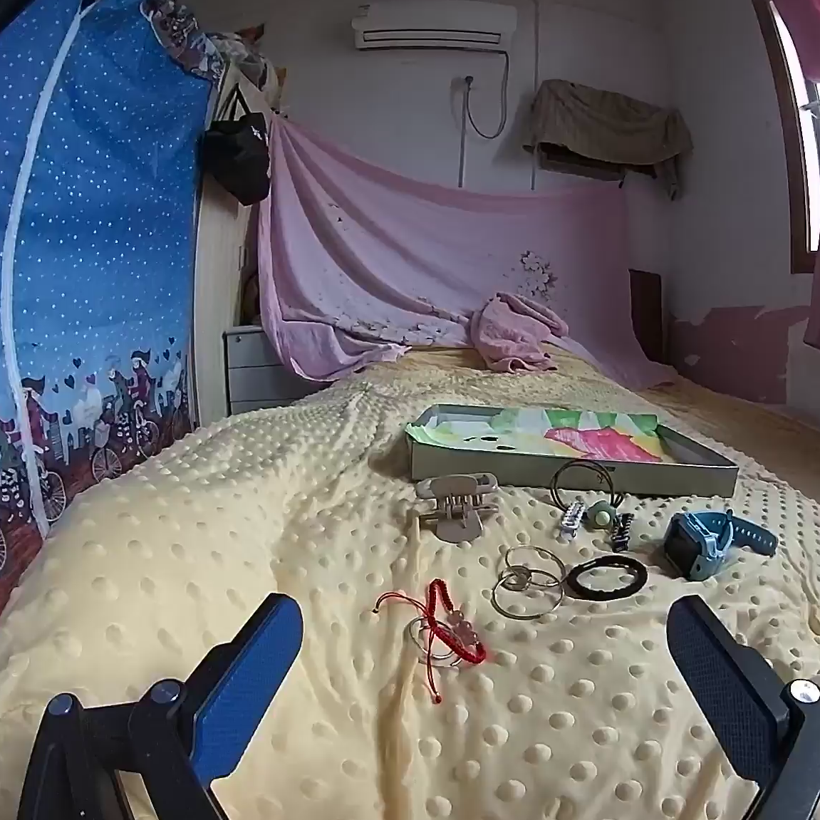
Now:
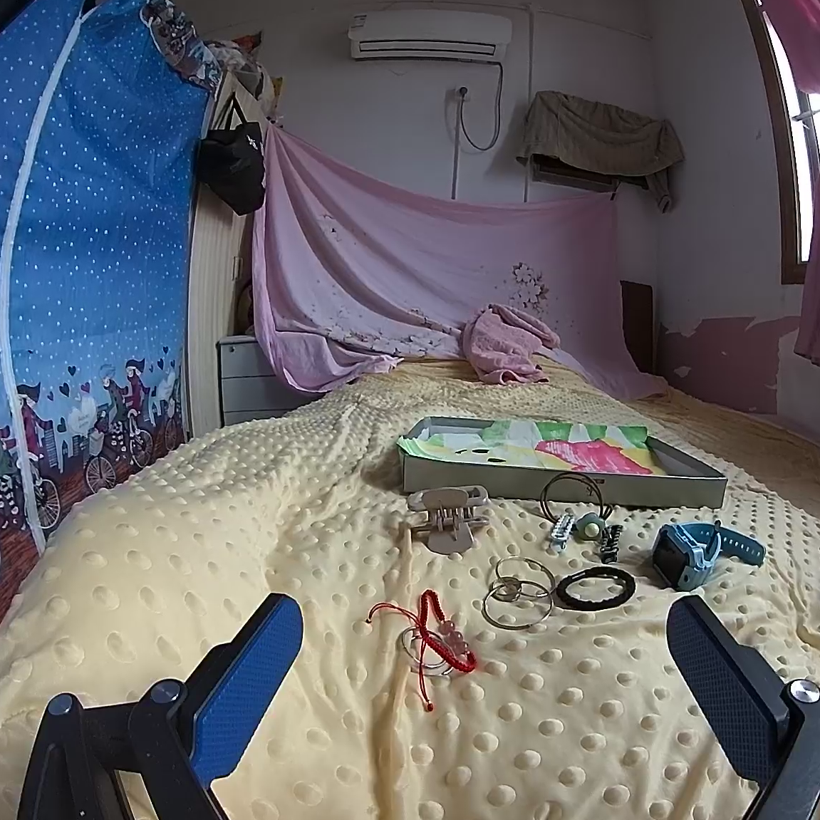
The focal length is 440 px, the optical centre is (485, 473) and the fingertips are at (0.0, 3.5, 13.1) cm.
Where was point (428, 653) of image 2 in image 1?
[436, 644]
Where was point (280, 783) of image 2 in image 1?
[285, 778]
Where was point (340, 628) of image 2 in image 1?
[347, 617]
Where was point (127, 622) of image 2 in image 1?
[127, 613]
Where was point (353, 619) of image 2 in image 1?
[360, 609]
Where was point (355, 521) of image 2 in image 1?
[362, 509]
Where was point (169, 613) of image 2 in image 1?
[170, 603]
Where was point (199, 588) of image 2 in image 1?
[202, 577]
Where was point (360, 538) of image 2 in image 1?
[368, 526]
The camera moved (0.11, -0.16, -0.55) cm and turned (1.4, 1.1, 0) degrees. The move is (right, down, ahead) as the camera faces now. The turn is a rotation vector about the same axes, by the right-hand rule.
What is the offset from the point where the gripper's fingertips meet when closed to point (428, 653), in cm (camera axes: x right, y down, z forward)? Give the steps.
In image 1: (436, 644)
Lens distortion: small
With the camera's turn undone = (436, 644) rotated by (-1.4, -1.1, 0) degrees = (427, 657)
Disparity in y = 657 - 653 = 4 px, too small to triangulate
Depth by eye ≈ 22.7 cm
Right of the camera ≈ -3.2 cm
Down from the camera ≈ 9.9 cm
Offset = (right, down, depth) - fingertips = (-3.2, 9.9, 22.7) - (0.0, 3.5, 13.1) = (-3.2, 6.4, 9.6) cm
Would closing now pinch that exact spot? no
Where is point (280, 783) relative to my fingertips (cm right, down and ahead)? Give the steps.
In image 1: (285, 778)
Lens distortion: too large to triangulate
Depth by eye ≈ 13.1 cm
Right of the camera ≈ -8.3 cm
Down from the camera ≈ 12.6 cm
Offset = (right, down, depth) - fingertips = (-8.3, 12.6, 13.1) - (0.0, 3.5, 13.1) = (-8.3, 9.1, 0.0) cm
Would closing now pinch that exact spot? no
